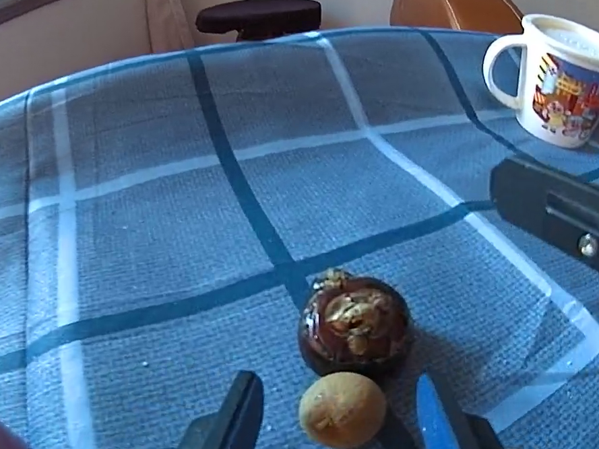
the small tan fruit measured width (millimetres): 28
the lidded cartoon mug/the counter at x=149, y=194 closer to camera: counter
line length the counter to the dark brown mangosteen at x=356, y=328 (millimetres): 157
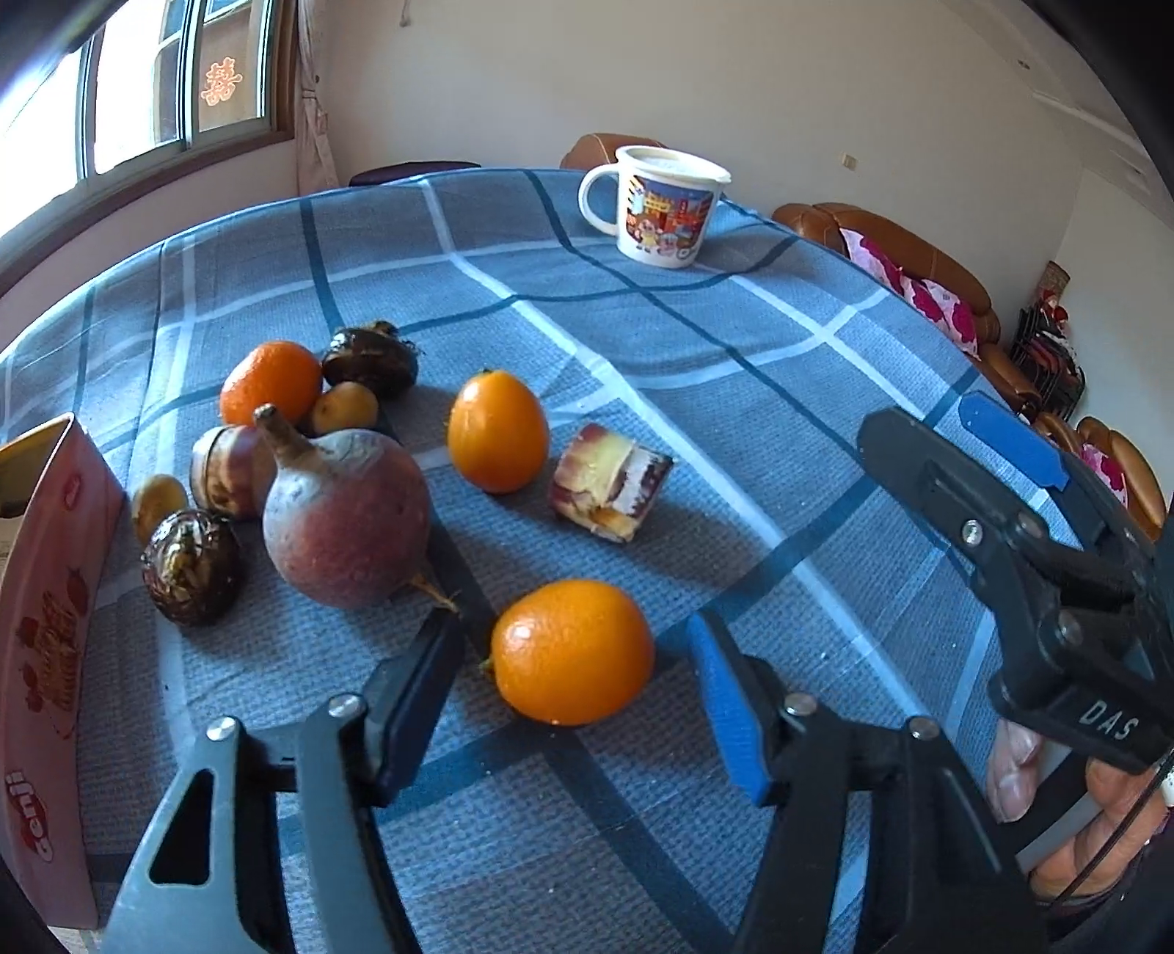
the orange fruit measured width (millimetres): 39
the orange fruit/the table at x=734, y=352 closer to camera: orange fruit
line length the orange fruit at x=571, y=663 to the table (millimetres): 230
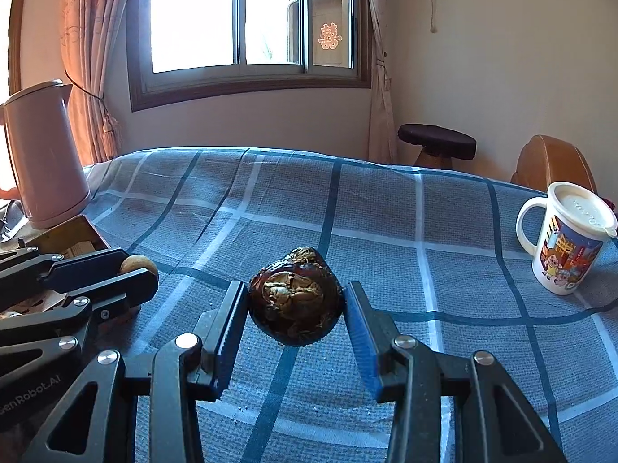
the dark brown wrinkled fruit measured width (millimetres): 40
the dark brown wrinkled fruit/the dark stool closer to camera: dark brown wrinkled fruit
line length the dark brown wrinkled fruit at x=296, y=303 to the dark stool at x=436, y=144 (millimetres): 1878
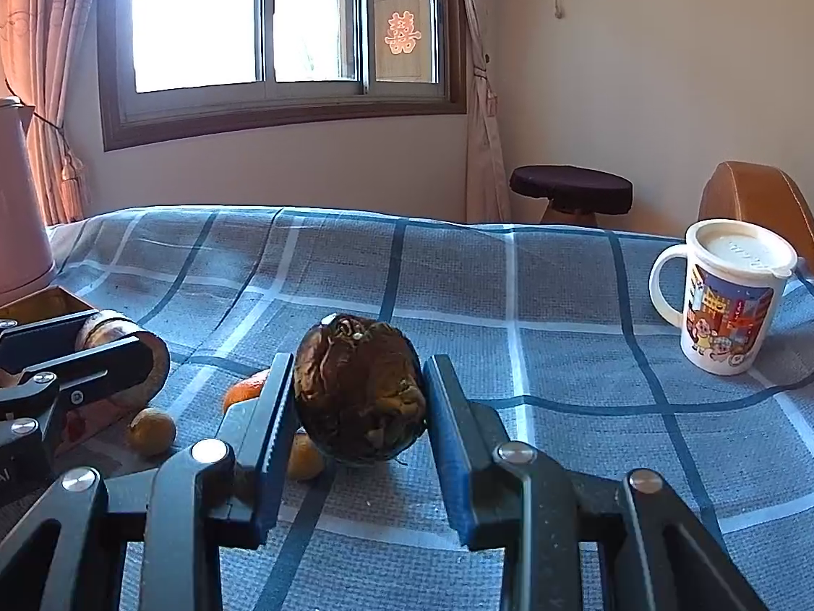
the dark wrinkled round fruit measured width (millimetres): 32
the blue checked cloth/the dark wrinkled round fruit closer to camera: dark wrinkled round fruit
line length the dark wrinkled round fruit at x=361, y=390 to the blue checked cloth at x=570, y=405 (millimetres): 208
